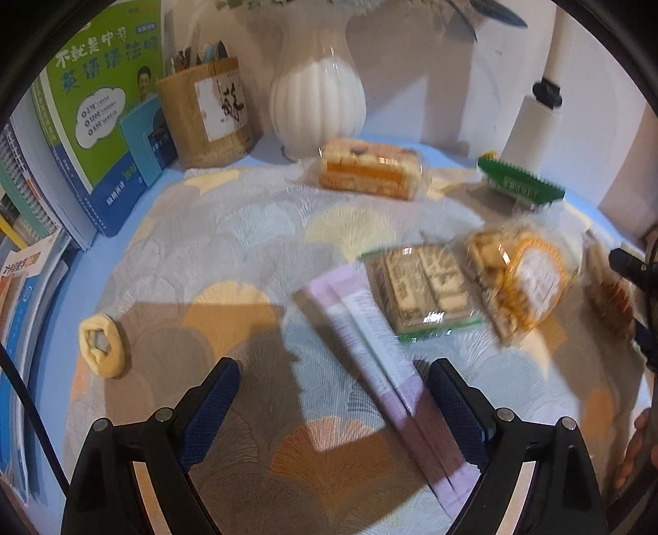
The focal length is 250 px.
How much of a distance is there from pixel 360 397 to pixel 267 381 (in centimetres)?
4.4

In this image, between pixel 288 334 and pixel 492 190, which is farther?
pixel 492 190

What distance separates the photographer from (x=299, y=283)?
140 mm

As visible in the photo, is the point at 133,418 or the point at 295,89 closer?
the point at 133,418

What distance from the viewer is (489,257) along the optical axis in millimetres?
119

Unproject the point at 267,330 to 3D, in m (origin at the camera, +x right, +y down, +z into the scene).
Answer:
(-0.032, 0.021, 0.126)

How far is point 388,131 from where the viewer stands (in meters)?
0.259

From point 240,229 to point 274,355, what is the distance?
9.2 cm

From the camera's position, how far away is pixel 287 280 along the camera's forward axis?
14.1cm

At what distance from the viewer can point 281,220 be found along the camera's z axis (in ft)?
0.542

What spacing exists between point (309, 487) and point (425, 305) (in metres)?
0.101

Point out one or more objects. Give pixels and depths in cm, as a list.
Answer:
- green-edged cracker pack (423, 289): 12.0 cm
- orange snack bag (517, 280): 10.5 cm
- patterned tabletop (230, 247): 15.5 cm

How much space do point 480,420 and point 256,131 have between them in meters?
0.348

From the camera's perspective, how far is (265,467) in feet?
0.295

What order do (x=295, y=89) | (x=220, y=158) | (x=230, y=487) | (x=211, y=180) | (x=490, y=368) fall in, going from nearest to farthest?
(x=230, y=487)
(x=490, y=368)
(x=295, y=89)
(x=211, y=180)
(x=220, y=158)

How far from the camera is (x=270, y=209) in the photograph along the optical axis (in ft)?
0.561

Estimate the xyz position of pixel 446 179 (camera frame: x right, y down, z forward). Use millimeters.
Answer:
(104, -99, 193)

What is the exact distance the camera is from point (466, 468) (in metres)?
0.081
